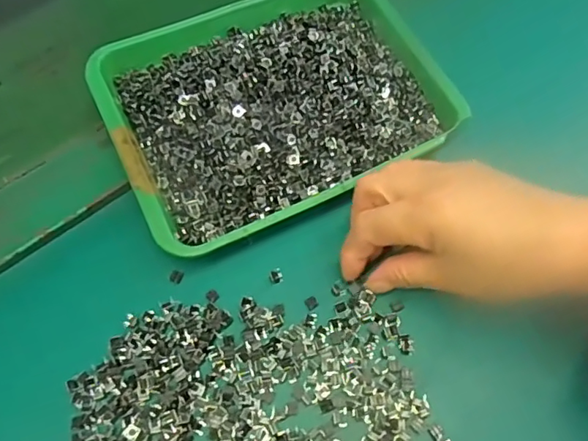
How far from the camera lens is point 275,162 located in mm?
336

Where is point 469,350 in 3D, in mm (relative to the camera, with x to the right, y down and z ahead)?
(97, 72, 286)

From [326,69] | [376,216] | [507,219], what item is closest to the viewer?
[507,219]

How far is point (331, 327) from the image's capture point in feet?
0.977

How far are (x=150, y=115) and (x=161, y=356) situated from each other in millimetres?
157

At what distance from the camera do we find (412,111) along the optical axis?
35.8 centimetres

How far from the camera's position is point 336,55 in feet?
1.213

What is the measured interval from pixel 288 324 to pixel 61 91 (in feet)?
0.813

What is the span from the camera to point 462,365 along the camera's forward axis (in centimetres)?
28.3

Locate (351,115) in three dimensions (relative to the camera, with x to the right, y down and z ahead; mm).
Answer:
(38, -69, 349)

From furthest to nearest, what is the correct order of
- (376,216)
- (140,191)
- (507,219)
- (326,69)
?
(326,69)
(140,191)
(376,216)
(507,219)

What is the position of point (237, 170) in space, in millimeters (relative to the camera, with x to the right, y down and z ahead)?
(-35, -31, 332)

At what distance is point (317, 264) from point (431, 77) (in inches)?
6.03

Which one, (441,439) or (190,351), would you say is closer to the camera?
(441,439)

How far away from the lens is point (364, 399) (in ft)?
0.910

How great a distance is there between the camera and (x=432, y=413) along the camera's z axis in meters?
0.272

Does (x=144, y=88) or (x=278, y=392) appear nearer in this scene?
(x=278, y=392)

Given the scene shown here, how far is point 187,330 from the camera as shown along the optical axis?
0.301 m

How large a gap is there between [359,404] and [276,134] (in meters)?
0.173

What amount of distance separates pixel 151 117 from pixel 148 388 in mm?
172

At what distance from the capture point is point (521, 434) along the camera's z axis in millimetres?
267

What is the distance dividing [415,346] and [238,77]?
0.683 feet

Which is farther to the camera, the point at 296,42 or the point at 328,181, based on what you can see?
the point at 296,42
